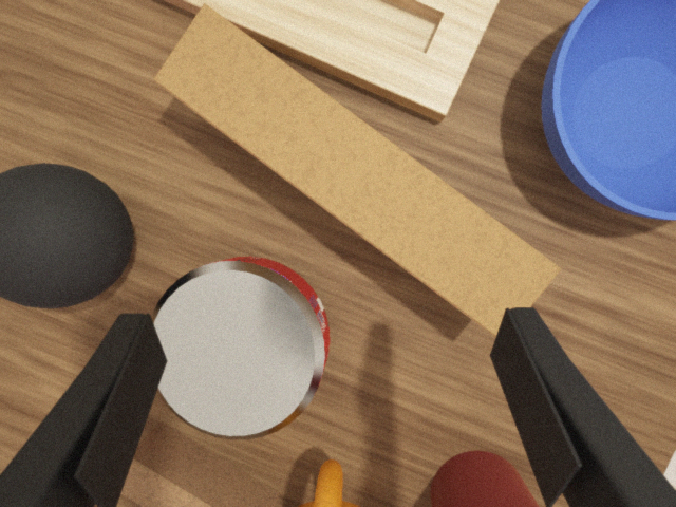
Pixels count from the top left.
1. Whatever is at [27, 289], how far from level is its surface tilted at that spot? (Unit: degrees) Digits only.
42
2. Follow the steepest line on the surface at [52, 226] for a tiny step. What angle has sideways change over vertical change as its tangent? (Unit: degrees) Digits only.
54
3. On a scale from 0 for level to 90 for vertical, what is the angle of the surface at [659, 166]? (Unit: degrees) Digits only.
34
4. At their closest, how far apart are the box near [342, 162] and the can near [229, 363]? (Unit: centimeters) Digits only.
3.6
